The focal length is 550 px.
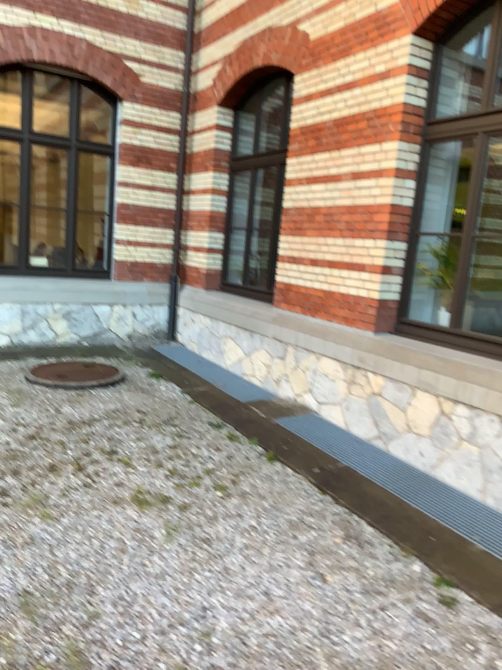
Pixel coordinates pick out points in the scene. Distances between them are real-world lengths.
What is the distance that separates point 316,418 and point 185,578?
2.56 metres

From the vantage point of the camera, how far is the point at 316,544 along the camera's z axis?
2.99 meters

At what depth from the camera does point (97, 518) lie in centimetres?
305

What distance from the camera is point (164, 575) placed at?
260cm

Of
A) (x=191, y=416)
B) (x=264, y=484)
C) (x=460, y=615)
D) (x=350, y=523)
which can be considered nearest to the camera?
(x=460, y=615)

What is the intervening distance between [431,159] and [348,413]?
2255 millimetres

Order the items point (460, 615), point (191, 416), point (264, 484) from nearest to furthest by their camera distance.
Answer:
1. point (460, 615)
2. point (264, 484)
3. point (191, 416)

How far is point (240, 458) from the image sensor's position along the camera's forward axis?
407 centimetres

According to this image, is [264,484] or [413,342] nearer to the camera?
[264,484]

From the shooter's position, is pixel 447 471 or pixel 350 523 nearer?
pixel 350 523

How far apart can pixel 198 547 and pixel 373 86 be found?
12.5 feet

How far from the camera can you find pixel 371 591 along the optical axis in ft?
8.59

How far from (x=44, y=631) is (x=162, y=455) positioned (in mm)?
1838

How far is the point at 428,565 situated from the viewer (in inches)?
113

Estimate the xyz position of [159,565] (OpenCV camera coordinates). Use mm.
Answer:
(-441, 1157, 2674)

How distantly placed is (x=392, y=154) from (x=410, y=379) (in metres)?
1.83

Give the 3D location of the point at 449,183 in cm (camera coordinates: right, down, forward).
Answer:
(159, -115, 438)

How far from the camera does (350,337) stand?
474 centimetres

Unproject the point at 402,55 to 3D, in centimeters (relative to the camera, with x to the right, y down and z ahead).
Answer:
(121, -215, 434)

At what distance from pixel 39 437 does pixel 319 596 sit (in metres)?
2.46

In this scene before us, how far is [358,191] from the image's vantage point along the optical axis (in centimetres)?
478

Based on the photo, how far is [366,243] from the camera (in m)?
4.73
